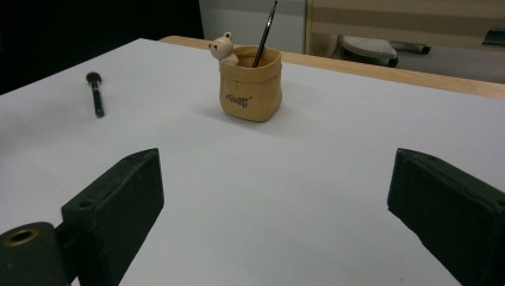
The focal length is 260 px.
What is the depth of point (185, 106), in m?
0.386
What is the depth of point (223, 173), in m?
0.276
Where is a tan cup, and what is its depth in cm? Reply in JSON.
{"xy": [249, 91], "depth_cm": 30.9}
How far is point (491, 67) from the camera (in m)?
1.586
